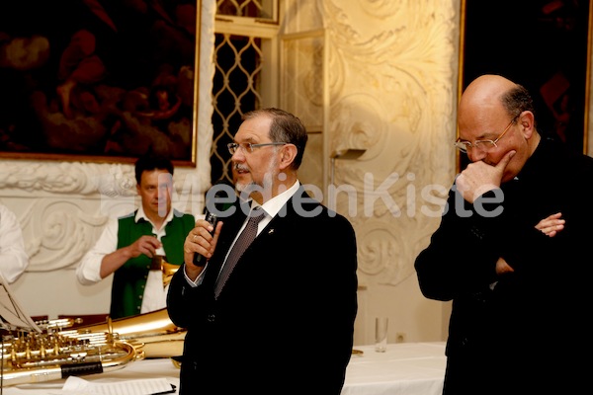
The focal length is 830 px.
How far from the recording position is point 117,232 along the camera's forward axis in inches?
206

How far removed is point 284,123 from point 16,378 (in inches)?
56.8

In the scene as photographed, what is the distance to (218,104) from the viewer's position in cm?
910

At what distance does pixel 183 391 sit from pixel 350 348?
60cm

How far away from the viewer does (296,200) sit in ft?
9.66

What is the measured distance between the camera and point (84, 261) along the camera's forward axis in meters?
5.02

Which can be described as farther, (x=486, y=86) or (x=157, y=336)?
(x=157, y=336)

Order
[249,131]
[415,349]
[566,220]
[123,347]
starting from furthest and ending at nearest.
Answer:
[415,349], [123,347], [249,131], [566,220]

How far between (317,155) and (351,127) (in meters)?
0.44

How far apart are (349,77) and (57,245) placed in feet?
11.2

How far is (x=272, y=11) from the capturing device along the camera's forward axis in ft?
29.5

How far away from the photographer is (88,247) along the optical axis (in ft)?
22.3

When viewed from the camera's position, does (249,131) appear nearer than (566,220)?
No

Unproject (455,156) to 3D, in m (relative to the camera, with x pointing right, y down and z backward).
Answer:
(1.55, -0.40, -8.09)

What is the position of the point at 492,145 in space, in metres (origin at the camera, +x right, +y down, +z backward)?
(0.60, -0.16, -2.52)

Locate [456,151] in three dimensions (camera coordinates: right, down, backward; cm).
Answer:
(156, -45, -809)

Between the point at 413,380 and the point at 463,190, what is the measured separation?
4.77 ft

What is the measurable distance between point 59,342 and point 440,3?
18.8 ft

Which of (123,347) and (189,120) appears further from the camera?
(189,120)

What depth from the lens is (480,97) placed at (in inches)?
101

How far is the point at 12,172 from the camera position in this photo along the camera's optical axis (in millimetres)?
6449

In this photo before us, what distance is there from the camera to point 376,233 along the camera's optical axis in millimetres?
8344

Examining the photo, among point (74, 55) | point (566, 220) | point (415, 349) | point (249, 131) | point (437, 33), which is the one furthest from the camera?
point (437, 33)
